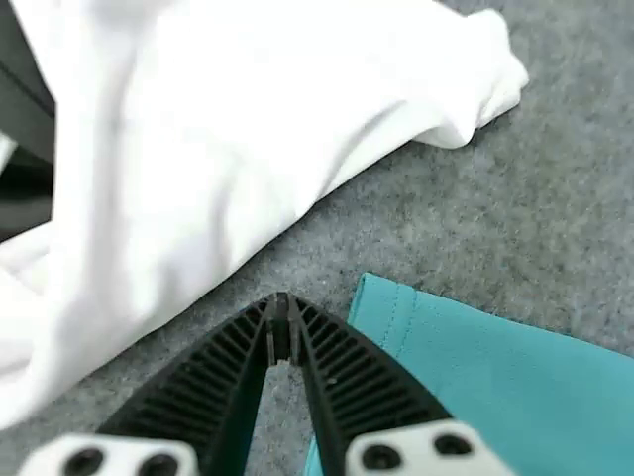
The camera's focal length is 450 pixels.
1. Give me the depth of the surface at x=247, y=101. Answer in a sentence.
It's about 13.3 centimetres away.
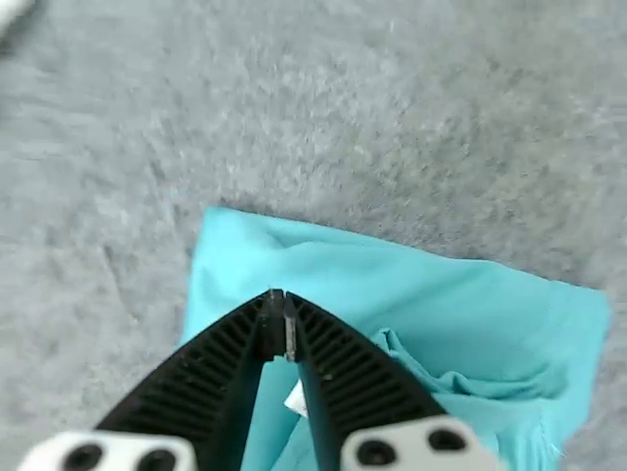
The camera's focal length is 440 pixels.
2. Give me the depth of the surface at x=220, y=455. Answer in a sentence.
It's about 7.9 centimetres away.
